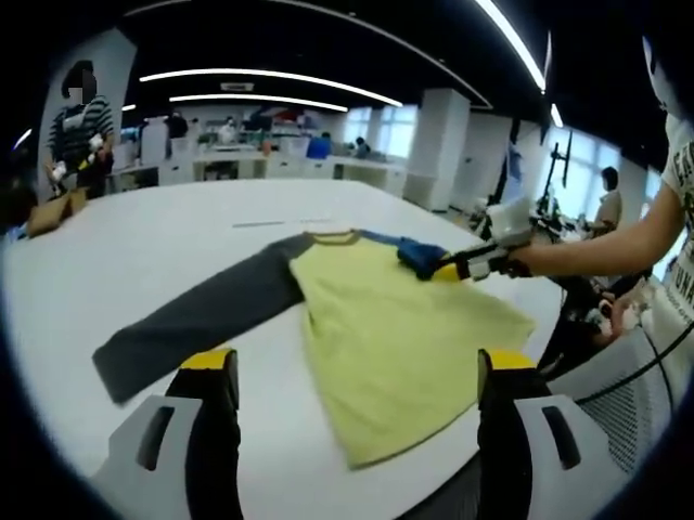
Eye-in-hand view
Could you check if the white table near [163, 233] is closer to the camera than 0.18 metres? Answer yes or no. no
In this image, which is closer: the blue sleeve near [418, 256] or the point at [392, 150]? Looking at the blue sleeve near [418, 256] and the point at [392, 150], what sits nearer the lens is the blue sleeve near [418, 256].
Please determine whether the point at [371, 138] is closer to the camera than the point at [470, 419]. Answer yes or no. no
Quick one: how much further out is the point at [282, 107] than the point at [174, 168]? The camera's distance to the point at [282, 107] is greater than its distance to the point at [174, 168] by 3.09 metres.
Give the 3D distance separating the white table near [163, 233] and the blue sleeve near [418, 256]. The segment joining the white table near [163, 233] and the blue sleeve near [418, 256] has a length of 0.58 metres.
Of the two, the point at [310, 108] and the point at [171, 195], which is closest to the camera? Between the point at [310, 108] and the point at [171, 195], the one that comes first in depth is the point at [171, 195].
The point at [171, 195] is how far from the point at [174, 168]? As the crow flies, the point at [174, 168] to the point at [171, 195] is 1.59 metres.
